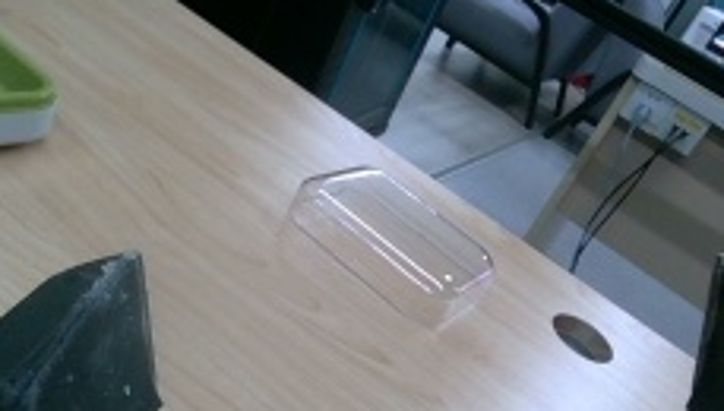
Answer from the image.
So which is further, the point at (153, 279) or the point at (545, 61)? Return JSON. -> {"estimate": "point at (545, 61)"}
I'd like the distance from the camera to the point at (697, 64). Use centimetres. Return JSON. -> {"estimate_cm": 124.9}
Is the point at (497, 336) at less than 80cm from the camera? Return JSON. -> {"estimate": true}
Need depth of the point at (83, 245) from the camera. Use centimetres. Return JSON. -> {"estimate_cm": 36.2}
